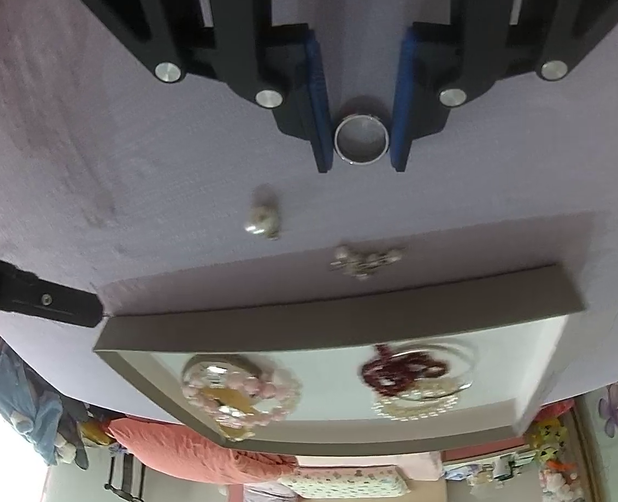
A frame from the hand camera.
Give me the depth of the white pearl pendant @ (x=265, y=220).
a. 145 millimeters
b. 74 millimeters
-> a
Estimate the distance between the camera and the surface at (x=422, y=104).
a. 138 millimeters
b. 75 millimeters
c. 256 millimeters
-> b
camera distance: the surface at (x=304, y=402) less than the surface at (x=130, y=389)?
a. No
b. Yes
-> b
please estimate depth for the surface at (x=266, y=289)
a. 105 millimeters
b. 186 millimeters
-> b
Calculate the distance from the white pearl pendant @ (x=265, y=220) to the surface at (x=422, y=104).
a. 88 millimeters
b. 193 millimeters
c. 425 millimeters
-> a
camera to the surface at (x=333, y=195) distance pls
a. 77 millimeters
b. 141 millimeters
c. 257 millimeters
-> b
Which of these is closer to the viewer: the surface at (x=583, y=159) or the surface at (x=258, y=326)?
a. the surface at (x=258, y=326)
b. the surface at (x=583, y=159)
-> b
